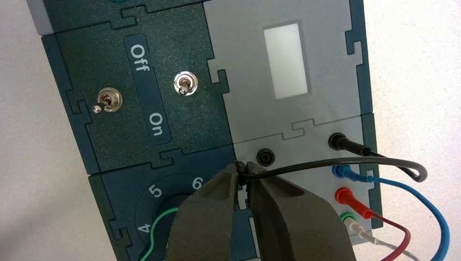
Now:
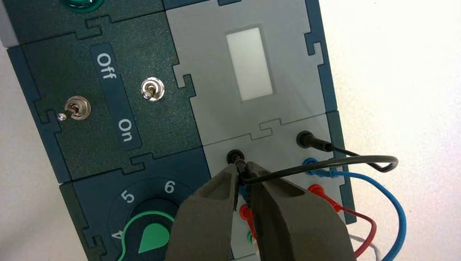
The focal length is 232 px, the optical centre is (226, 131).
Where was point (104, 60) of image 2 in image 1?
[137, 52]
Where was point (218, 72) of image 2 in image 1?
[253, 68]
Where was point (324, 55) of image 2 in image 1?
[364, 54]
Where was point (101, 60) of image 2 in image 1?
[134, 52]
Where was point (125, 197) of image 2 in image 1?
[153, 191]
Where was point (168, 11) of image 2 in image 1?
[205, 3]
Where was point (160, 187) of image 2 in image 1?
[187, 183]
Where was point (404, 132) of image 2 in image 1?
[431, 136]
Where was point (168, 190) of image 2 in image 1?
[196, 186]
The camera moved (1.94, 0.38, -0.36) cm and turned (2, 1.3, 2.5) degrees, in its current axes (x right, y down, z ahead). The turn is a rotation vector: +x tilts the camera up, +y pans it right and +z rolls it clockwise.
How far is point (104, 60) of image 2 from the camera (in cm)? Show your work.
Match in image 1: (137, 52)
Lens distortion: small
Without the rotation = (137, 52) rotated by (-2, -1.3, -2.5) degrees = (129, 64)
Parallax in x = 129 - 104 = 25 px
Pixels from centre = 129 - 226 = -97 px
Depth = (focal length * move right - pixels from centre * move ahead) / parallax = (232 * 1.94 - (-97) * (-0.36)) / 25 = (450.08 - 34.92) / 25 = 415.16 / 25 = 16.6 cm
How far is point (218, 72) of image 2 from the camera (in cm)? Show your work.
Match in image 1: (253, 68)
Lens distortion: small
Without the rotation = (253, 68) rotated by (-2, -1.3, -2.5) degrees = (245, 76)
Parallax in x = 245 - 218 = 27 px
Pixels from centre = 245 - 226 = 19 px
Depth = (focal length * move right - pixels from centre * move ahead) / parallax = (232 * 1.94 - 19 * (-0.36)) / 27 = (450.08 - (-6.84)) / 27 = 456.92 / 27 = 16.9 cm
